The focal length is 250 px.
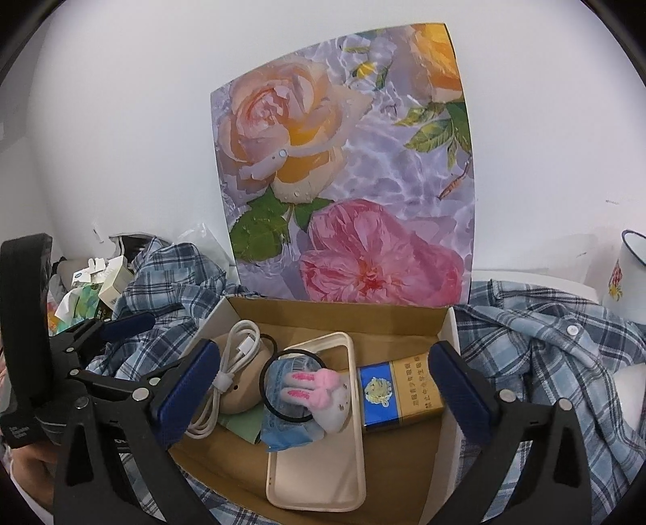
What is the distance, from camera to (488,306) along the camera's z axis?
0.196m

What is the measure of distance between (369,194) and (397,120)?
0.075m

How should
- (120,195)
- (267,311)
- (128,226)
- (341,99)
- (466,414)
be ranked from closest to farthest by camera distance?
1. (466,414)
2. (341,99)
3. (267,311)
4. (120,195)
5. (128,226)

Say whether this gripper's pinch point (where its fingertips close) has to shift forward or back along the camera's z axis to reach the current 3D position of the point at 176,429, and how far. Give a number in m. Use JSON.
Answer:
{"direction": "back", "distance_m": 0.069}

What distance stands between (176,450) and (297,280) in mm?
235

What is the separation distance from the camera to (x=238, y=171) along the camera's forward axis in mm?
277

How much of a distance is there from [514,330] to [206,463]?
0.292 metres

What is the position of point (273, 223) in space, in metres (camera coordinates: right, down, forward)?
(-0.056, -0.054, 0.283)

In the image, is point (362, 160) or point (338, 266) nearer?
point (362, 160)

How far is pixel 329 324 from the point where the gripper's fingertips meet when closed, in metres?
0.113

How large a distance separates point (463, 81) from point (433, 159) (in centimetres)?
10.9

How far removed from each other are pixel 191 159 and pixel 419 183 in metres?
0.345

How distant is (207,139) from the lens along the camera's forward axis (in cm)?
30.5

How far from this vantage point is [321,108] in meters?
0.206

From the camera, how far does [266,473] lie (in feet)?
0.460

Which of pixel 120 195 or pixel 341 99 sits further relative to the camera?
pixel 120 195

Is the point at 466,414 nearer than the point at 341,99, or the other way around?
the point at 466,414

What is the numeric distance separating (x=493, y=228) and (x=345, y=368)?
236 millimetres

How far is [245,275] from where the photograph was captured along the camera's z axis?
33.7cm

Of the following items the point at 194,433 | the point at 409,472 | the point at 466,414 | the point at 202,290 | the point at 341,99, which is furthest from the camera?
the point at 202,290

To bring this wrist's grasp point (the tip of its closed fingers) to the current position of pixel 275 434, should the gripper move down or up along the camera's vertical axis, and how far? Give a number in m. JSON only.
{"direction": "down", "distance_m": 0.077}

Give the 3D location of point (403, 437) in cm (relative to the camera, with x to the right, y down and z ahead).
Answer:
(6.0, 12.4, 14.6)

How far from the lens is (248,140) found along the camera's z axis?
0.255 m

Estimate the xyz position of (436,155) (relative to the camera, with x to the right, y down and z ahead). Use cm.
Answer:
(9.9, -9.9, 18.1)

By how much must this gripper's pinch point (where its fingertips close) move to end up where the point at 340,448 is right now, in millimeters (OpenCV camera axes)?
(12, 86, 9)

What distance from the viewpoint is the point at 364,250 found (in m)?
0.246

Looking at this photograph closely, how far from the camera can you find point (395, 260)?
235 mm
